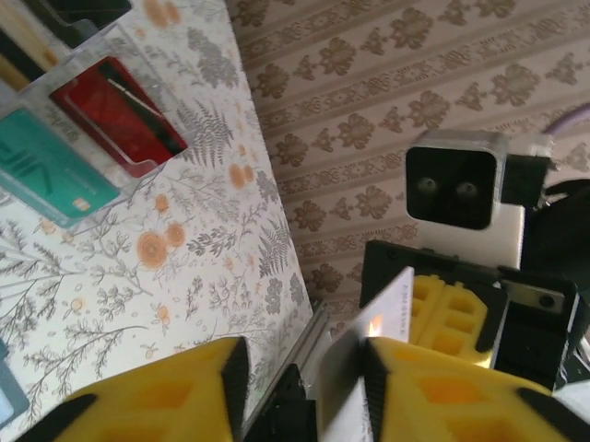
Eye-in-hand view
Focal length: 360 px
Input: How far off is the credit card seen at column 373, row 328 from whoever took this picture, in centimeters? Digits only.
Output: 9.4
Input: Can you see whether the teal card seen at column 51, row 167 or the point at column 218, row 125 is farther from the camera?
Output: point at column 218, row 125
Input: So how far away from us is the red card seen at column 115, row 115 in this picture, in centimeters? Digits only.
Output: 26.8
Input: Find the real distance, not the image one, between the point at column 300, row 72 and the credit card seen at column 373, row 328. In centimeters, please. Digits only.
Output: 67.6
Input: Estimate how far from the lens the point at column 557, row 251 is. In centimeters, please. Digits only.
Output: 21.4
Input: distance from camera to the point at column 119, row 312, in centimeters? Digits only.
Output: 32.3
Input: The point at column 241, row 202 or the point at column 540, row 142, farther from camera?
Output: point at column 241, row 202
